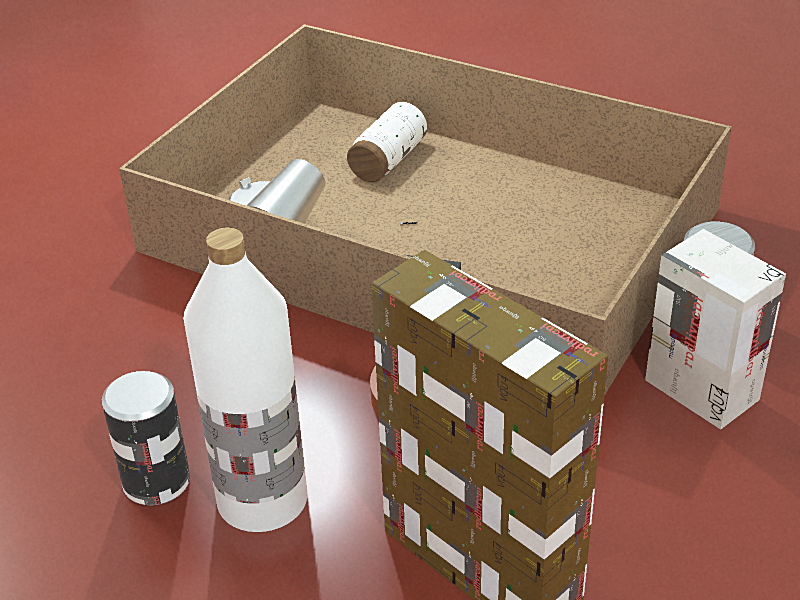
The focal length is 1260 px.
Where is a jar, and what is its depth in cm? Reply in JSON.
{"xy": [387, 142], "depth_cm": 160.6}
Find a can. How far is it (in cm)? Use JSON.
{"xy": [146, 437], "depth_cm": 115.3}
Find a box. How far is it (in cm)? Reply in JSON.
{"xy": [485, 433], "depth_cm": 97.5}
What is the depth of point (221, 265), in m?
1.022
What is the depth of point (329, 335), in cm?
140.2
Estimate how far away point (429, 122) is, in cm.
171.0
